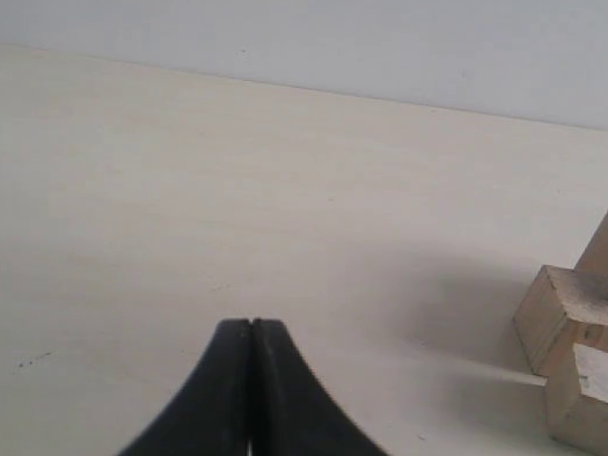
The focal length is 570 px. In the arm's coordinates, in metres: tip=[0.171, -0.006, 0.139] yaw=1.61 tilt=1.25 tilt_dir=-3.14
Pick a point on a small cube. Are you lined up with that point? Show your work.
Small cube: at (585, 387)
Spot straight below the gripper: below the image
Gap right in the image: about 0.189 m
Gap up in the image: about 0.101 m
Image right, in the arm's axes = (cos(yaw), sin(yaw)) = (cos(1.61), sin(1.61)) = (-0.039, 0.999)
Image up, in the arm's axes = (-sin(yaw), cos(yaw)) = (-0.999, -0.039)
Move = gap right * image right + gap up * image up = 0.189 * (-0.039, 0.999) + 0.101 * (-0.999, -0.039) = (-0.108, 0.185) m
Target = tip + move = (0.171, -0.006) + (-0.108, 0.185) = (0.063, 0.179) m
Length of the move = sqrt((-0.108)^2 + 0.185^2) = 0.214 m
Lined up (within 0.02 m)? 0.214 >= 0.02, so no
